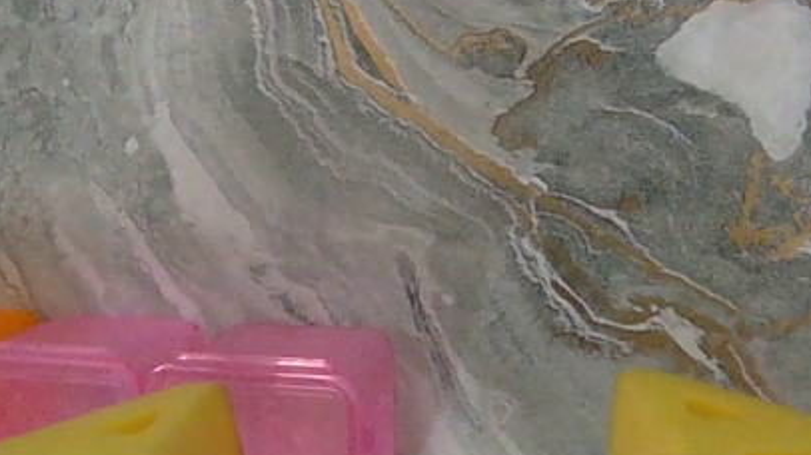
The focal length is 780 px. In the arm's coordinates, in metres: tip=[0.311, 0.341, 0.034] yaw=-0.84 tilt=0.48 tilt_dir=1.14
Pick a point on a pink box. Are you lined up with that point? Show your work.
Pink box: pixel (270, 438)
Where the gripper would land: (445, 366)
Gap right in the picture ≈ -0.019 m
Gap up in the picture ≈ -0.005 m
Picture right, in the arm's axes = (cos(yaw), sin(yaw)) = (cos(-0.84), sin(-0.84)) = (0.667, -0.745)
Picture up, in the arm's axes = (-sin(yaw), cos(yaw)) = (0.745, 0.667)
Move = gap right · picture right + gap up · picture up = -0.019 · (0.667, -0.745) + (-0.005) · (0.745, 0.667) = (-0.016, 0.011) m
Goal = tip + move = (0.311, 0.341) + (-0.016, 0.011) = (0.295, 0.352) m
Length of the move = √((-0.016)² + 0.011²) = 0.019 m
Lined up (within 0.02 m)? 0.019 < 0.02, so yes
